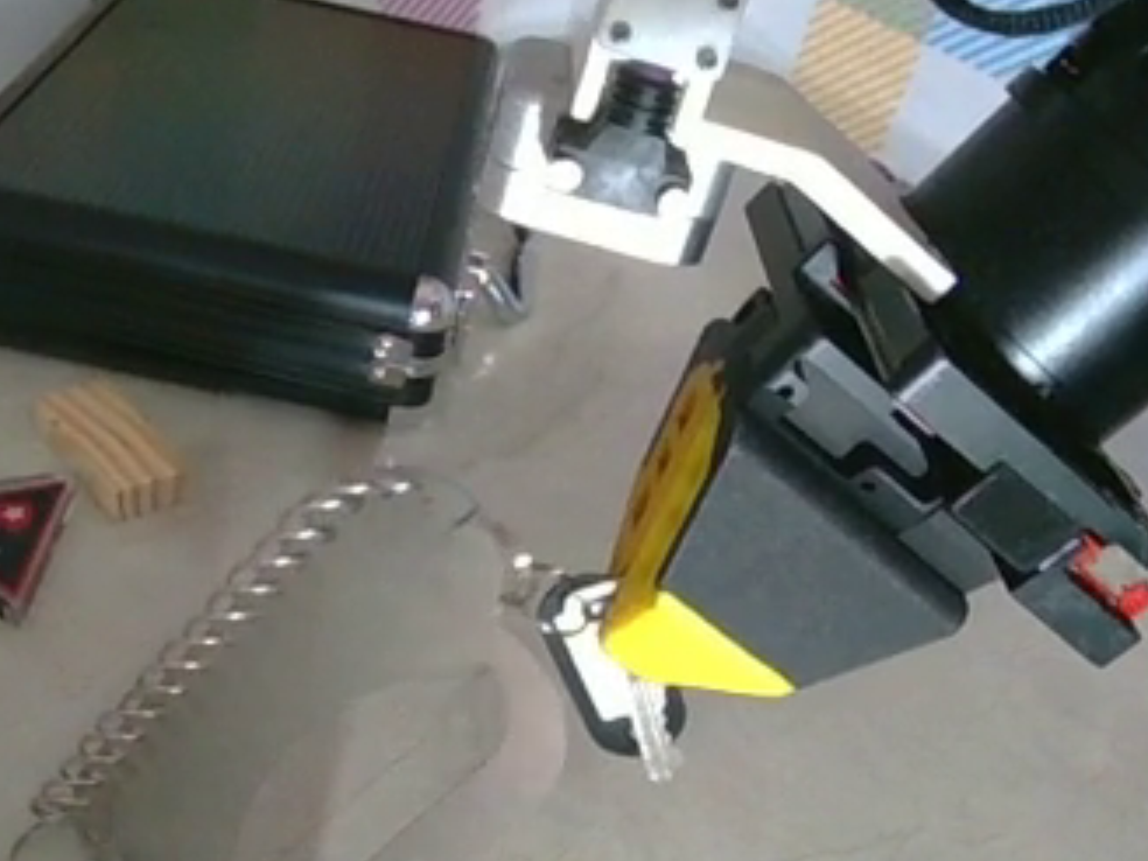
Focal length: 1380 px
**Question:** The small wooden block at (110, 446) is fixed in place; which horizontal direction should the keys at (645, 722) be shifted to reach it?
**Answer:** Left

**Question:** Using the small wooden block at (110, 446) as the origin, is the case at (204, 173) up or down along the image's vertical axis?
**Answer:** Up

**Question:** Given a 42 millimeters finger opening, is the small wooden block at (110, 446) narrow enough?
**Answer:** Yes

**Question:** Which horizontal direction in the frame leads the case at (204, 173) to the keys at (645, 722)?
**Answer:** Right

